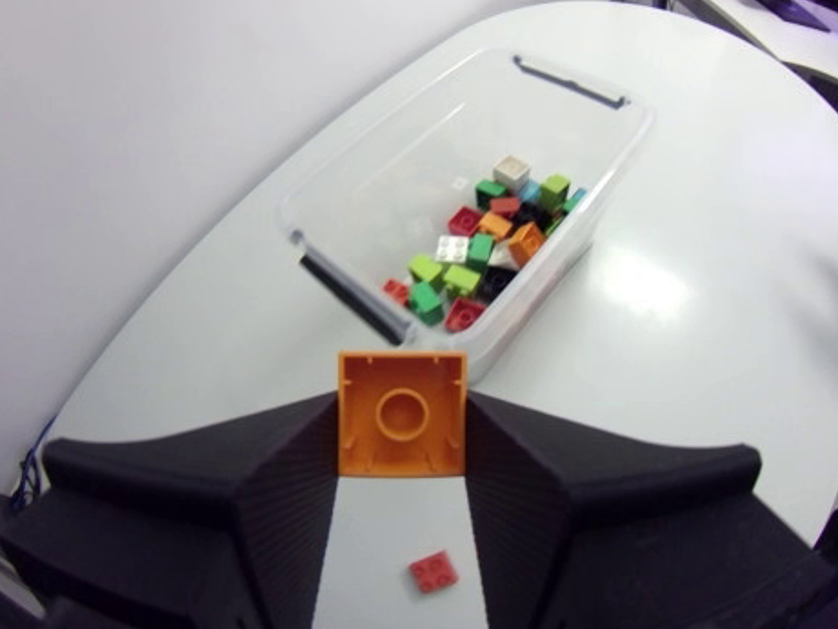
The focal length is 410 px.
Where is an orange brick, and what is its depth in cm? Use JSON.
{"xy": [400, 386], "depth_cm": 10.6}
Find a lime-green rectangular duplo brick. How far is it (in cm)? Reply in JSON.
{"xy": [460, 277], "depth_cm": 39.5}
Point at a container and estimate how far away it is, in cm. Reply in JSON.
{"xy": [509, 104], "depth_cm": 39.9}
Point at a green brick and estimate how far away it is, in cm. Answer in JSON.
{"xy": [424, 302], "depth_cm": 39.3}
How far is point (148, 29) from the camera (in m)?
0.346
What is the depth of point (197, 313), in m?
0.494
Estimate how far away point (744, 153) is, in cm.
43.6
